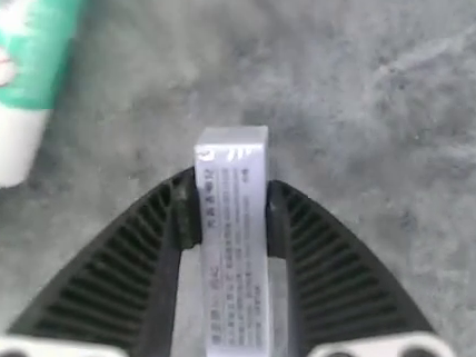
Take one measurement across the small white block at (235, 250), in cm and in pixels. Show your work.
True span ~ 1.6 cm
Edges: (201, 251), (266, 250)
Apparent span = sqrt((266 - 201)**2 + (251 - 250)**2) = 65 px
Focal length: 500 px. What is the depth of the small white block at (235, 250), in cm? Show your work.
Distance = focal length * true span / apparent span = 500 * 1.6 / 65 = 12.3 cm
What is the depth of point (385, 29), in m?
0.144
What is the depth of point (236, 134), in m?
0.132
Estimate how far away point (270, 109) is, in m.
0.146
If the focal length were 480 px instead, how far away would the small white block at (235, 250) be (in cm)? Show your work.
Distance = focal length * true span / apparent span = 480 * 1.6 / 65 = 11.8 cm
